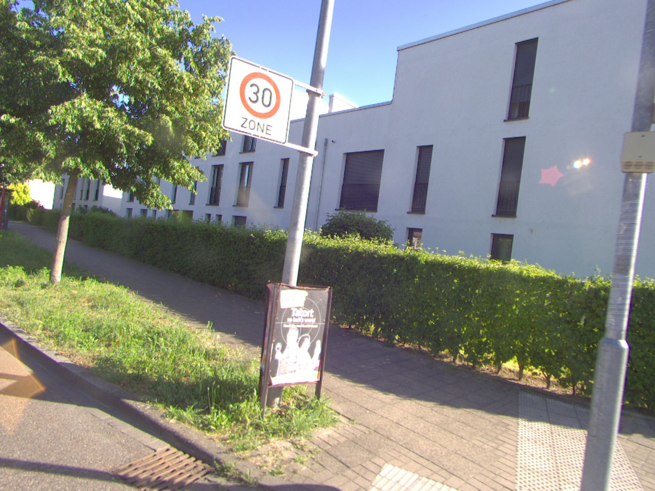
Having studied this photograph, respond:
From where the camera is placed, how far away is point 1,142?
14.3 metres

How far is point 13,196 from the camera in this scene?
2676cm

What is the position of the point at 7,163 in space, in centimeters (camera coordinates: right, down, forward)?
(-1125, -274, 1480)

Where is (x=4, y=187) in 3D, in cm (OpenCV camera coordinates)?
(-1786, -302, 2317)

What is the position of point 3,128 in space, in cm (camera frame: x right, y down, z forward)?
(-1096, -376, 1423)

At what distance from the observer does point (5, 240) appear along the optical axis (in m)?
16.1

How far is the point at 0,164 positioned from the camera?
1542 cm

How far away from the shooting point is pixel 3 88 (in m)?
8.01

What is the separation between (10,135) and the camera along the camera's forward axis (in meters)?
14.2

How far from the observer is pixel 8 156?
14.8 meters

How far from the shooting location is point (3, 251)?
12677 mm

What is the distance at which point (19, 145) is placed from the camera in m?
15.1
